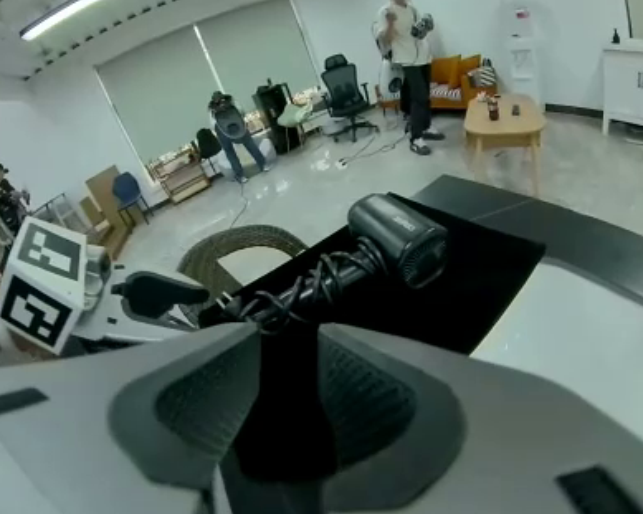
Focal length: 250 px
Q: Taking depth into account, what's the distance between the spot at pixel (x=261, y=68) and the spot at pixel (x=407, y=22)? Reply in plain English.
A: They're about 9.1 ft apart.
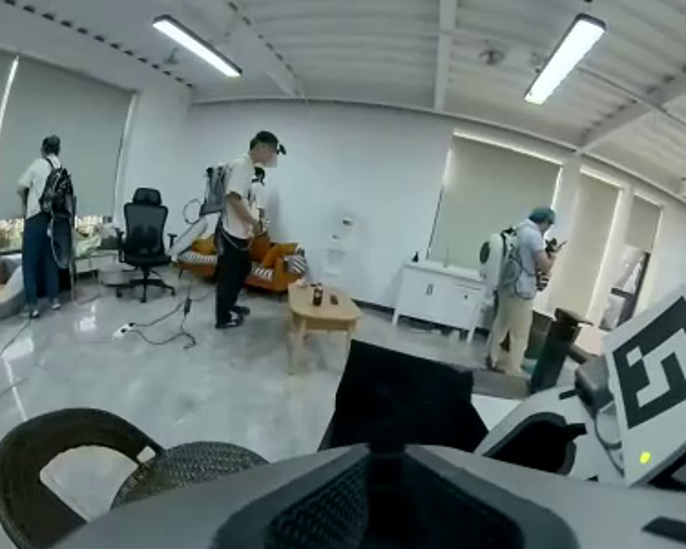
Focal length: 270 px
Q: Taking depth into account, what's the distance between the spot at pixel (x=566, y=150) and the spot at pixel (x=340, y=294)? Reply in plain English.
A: They're about 12.2 ft apart.
